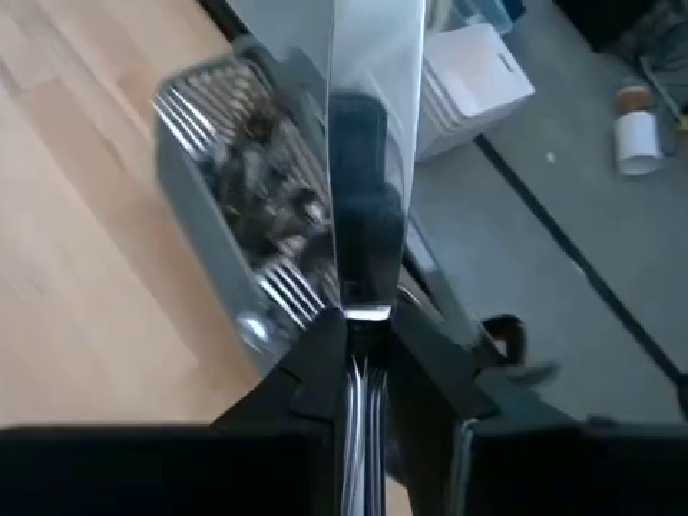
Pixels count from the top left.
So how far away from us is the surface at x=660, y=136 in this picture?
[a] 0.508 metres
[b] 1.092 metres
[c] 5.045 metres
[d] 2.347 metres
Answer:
d
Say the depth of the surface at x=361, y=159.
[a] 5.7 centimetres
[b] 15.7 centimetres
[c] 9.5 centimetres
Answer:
c
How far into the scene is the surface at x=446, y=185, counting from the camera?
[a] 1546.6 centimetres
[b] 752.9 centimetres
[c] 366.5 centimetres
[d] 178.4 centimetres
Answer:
d
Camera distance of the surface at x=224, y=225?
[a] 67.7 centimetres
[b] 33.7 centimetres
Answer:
b
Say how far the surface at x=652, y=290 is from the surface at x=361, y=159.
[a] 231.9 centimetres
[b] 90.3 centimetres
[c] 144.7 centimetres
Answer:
a
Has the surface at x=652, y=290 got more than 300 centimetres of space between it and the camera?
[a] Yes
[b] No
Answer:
b
